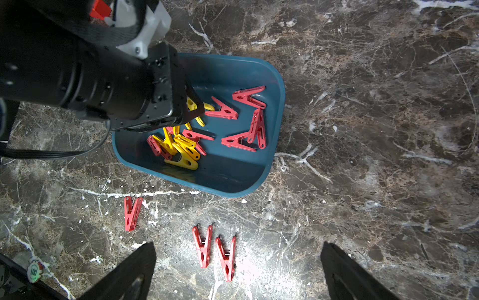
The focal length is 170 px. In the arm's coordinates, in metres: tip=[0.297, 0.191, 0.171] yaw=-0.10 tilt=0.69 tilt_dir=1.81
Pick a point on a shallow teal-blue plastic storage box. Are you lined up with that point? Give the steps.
Shallow teal-blue plastic storage box: pixel (232, 172)
Where the gripper would land if it went straight down: (266, 211)
Error right in the picture ≈ -0.053 m
Error up in the picture ≈ 0.054 m
Picture right, in the arm's axes = (cos(yaw), sin(yaw)) = (cos(-0.10), sin(-0.10)) = (0.995, -0.100)
Picture up, in the arm's axes = (-sin(yaw), cos(yaw)) = (0.100, 0.995)
Move = error right × picture right + error up × picture up = -0.053 × (0.995, -0.100) + 0.054 × (0.100, 0.995) = (-0.047, 0.059) m
Goal = tip + move = (0.297, 0.191) + (-0.047, 0.059) = (0.250, 0.250) m
Length of the move = √((-0.047)² + 0.059²) = 0.075 m
Lined up (within 0.02 m)? 0.075 ≥ 0.02, so no
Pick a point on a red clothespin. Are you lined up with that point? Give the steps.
Red clothespin: pixel (242, 96)
Where the gripper would land if it went straight down: (266, 211)
Error right in the picture ≈ -0.032 m
Error up in the picture ≈ 0.163 m
Picture right, in the arm's axes = (cos(yaw), sin(yaw)) = (cos(-0.10), sin(-0.10)) = (0.995, -0.100)
Picture up, in the arm's axes = (-sin(yaw), cos(yaw)) = (0.100, 0.995)
Move = error right × picture right + error up × picture up = -0.032 × (0.995, -0.100) + 0.163 × (0.100, 0.995) = (-0.016, 0.165) m
Goal = tip + move = (0.297, 0.191) + (-0.016, 0.165) = (0.281, 0.356) m
Length of the move = √((-0.016)² + 0.165²) = 0.166 m
Lined up (within 0.02 m)? 0.166 ≥ 0.02, so no
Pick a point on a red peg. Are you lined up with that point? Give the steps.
Red peg: pixel (227, 261)
Where the gripper would land if it went straight down: (266, 211)
Error right in the picture ≈ -0.057 m
Error up in the picture ≈ -0.065 m
Picture right, in the arm's axes = (cos(yaw), sin(yaw)) = (cos(-0.10), sin(-0.10)) = (0.995, -0.100)
Picture up, in the arm's axes = (-sin(yaw), cos(yaw)) = (0.100, 0.995)
Move = error right × picture right + error up × picture up = -0.057 × (0.995, -0.100) + (-0.065) × (0.100, 0.995) = (-0.063, -0.059) m
Goal = tip + move = (0.297, 0.191) + (-0.063, -0.059) = (0.234, 0.132) m
Length of the move = √((-0.063)² + (-0.059)²) = 0.086 m
Lined up (within 0.02 m)? 0.086 ≥ 0.02, so no
